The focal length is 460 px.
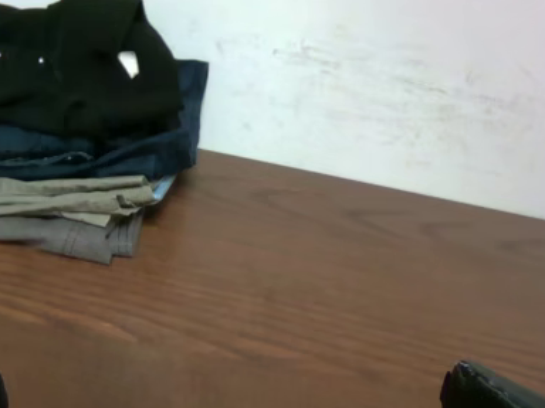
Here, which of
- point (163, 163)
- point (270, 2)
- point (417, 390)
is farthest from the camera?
point (270, 2)

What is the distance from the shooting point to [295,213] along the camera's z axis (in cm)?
51.4

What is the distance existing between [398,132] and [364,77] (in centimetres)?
8.6

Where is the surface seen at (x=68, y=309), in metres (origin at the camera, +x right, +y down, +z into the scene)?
(-0.144, 0.075, 0.310)

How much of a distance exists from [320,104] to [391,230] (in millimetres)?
176

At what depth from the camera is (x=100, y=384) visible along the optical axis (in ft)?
0.87

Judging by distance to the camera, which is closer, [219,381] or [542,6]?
[219,381]

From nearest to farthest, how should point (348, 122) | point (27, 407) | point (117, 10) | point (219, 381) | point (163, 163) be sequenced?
point (27, 407) < point (219, 381) < point (163, 163) < point (117, 10) < point (348, 122)

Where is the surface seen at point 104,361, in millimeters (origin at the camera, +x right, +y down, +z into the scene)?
(-108, 101, 281)

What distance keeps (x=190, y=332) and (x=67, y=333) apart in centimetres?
8.4

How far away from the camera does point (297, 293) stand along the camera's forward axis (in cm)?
39.3

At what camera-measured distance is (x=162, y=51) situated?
0.44 m

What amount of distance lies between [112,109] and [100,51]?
0.255 ft

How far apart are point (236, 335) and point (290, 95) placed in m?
0.34

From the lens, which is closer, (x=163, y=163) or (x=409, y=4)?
(x=163, y=163)

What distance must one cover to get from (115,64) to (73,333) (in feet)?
0.81

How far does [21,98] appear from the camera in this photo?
0.36m

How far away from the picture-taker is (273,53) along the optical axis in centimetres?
55.1

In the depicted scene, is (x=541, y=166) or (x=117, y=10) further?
(x=541, y=166)

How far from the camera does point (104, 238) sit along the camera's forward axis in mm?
349

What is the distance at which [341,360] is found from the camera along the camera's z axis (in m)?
0.34

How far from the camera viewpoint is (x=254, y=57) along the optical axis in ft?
1.81

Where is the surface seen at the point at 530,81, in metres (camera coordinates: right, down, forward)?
(0.303, -0.145, 0.583)
